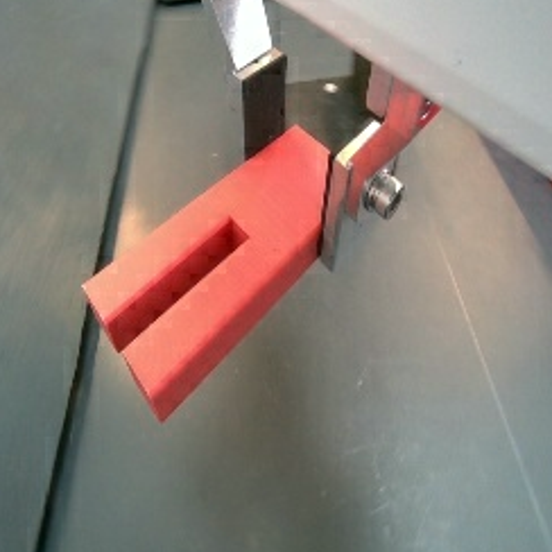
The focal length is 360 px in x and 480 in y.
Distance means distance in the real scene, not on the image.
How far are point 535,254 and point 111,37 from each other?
0.413m

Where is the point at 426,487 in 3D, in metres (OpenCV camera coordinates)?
(0.079, 0.083, 0.184)

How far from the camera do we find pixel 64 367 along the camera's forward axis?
211mm

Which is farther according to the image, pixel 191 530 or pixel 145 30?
pixel 145 30

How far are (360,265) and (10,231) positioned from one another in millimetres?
230

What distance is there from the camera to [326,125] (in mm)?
316

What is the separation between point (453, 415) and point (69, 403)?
0.752 ft

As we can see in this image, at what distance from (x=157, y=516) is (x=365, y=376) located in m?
0.130

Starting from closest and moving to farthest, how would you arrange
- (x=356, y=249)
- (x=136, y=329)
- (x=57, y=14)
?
(x=136, y=329) → (x=356, y=249) → (x=57, y=14)

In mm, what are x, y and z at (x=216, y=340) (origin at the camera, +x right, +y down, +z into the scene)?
(-19, 15, 114)

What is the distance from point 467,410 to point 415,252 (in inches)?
3.50

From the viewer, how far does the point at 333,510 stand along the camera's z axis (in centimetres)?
18.2

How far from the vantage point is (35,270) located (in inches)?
8.70

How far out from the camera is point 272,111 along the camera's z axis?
15.0 cm

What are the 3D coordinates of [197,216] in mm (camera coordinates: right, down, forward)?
(-30, -17, 136)

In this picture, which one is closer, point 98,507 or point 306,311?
point 98,507

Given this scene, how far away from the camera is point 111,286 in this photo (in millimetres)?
118

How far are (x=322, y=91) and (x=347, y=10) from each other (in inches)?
10.97

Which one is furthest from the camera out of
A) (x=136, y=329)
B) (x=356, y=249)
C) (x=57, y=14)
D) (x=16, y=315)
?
(x=57, y=14)

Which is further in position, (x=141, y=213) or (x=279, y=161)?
(x=141, y=213)

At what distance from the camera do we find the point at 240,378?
0.218 metres

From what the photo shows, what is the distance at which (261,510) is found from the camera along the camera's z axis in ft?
0.603

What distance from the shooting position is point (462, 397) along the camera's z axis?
0.674 ft
